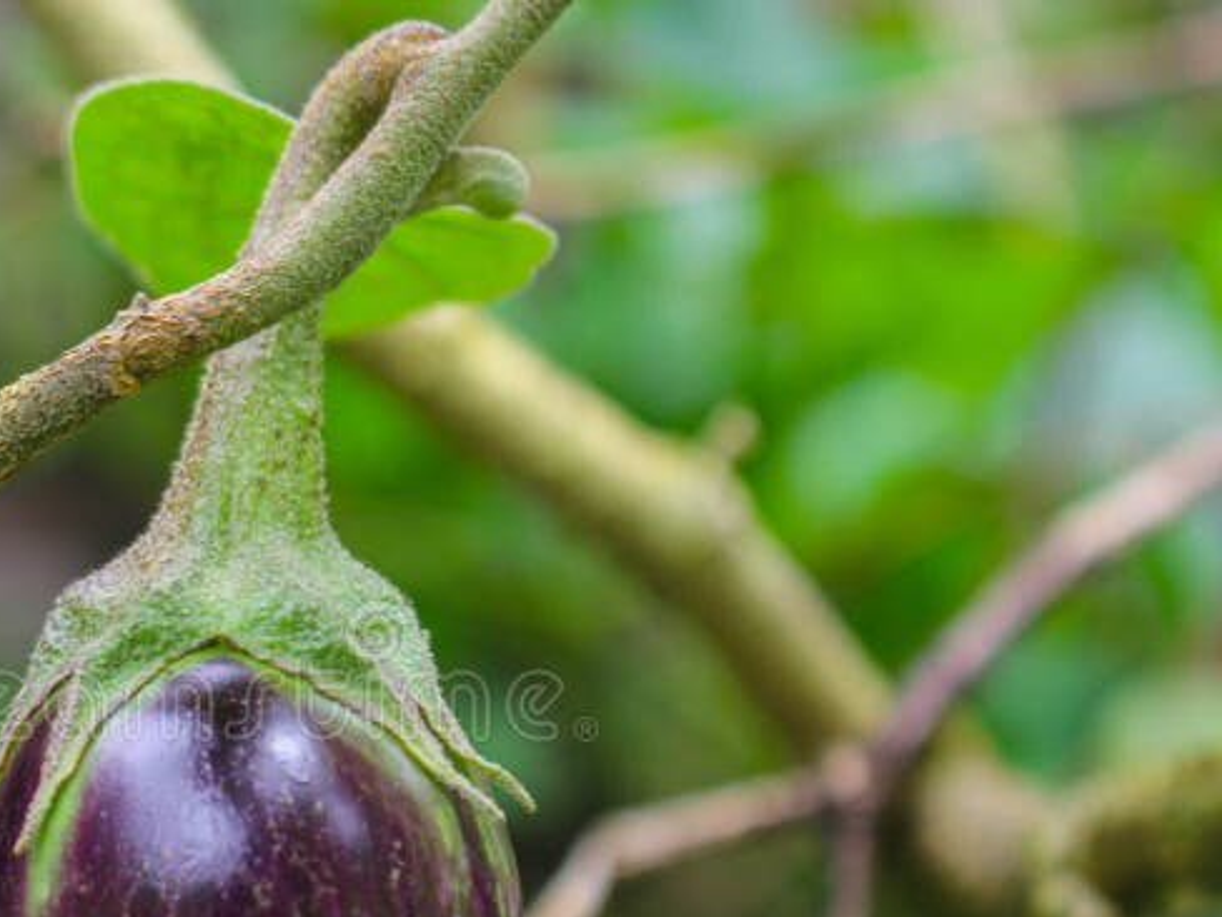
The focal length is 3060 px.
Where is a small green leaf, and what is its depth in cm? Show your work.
Position in the image: (216, 186)
Edges: (71, 141), (517, 286)
Span in pixels = sqrt((517 - 71)^2 + (286 - 141)^2) = 469 px
Actual span ≈ 4.6 cm
Depth = focal length * actual span / span in pixels = 3060 * 4.6 / 469 = 30.0 cm
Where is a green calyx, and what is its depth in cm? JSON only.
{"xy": [241, 587], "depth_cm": 27.5}
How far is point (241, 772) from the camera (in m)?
0.259
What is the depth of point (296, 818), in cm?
25.8
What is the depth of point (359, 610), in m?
0.278
